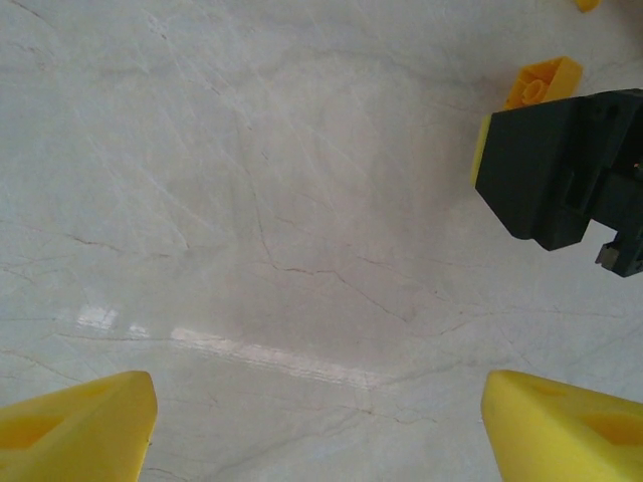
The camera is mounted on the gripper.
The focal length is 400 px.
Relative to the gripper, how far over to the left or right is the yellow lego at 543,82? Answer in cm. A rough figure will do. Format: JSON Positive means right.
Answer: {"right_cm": 12}
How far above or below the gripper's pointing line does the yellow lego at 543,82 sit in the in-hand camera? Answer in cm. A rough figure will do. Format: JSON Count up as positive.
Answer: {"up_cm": 6}
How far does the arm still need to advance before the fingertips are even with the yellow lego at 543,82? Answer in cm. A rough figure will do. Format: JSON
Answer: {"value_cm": 15}
